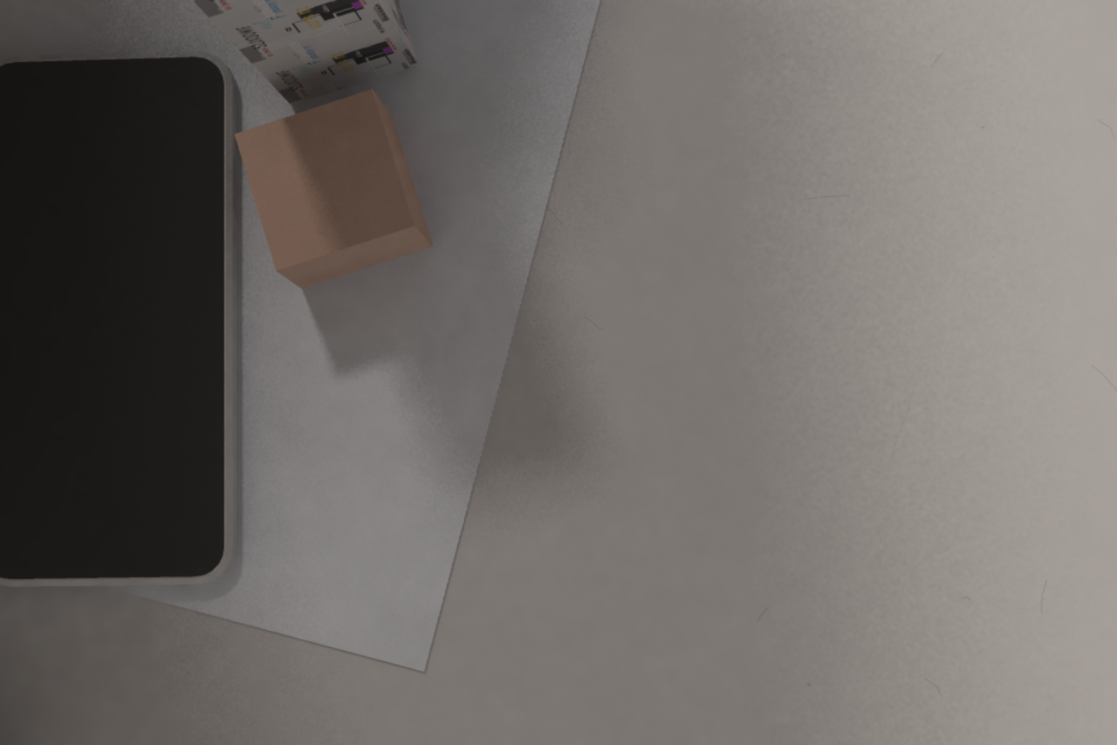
The spot at pixel 17,439 and the block @ 333,189: distance?
[A] 0.060m
[B] 0.031m
[C] 0.115m
Answer: [C] 0.115m
Camera-to-block @ 333,189 range?
[A] 1.335m
[B] 0.361m
[C] 0.694m
Answer: [C] 0.694m
Tell me the distance from the camera to the spot at pixel 2,107.
[A] 1.521m
[B] 3.151m
[C] 0.734m
Answer: [C] 0.734m
Depth to the spot at pixel 26,694, please.
[A] 0.431m
[B] 0.728m
[C] 2.071m
[D] 1.228m
Answer: [B] 0.728m
If I'm looking through this camera, how far away is the spot at pixel 1059,146?
[A] 0.719m
[B] 0.360m
[C] 0.181m
[D] 0.091m
Answer: [A] 0.719m
Find the depth of the spot at pixel 393,617.
[A] 0.720m
[B] 0.232m
[C] 0.409m
[D] 0.132m
Answer: [A] 0.720m
What's the distance from my viewpoint to the spot at pixel 122,493?
[A] 0.721m
[B] 0.286m
[C] 0.454m
Answer: [A] 0.721m
What's the straight distance from the spot at pixel 955,105 over to the spot at pixel 2,107?
[A] 0.263m
[B] 0.148m
[C] 0.466m
[D] 0.827m
Answer: [A] 0.263m
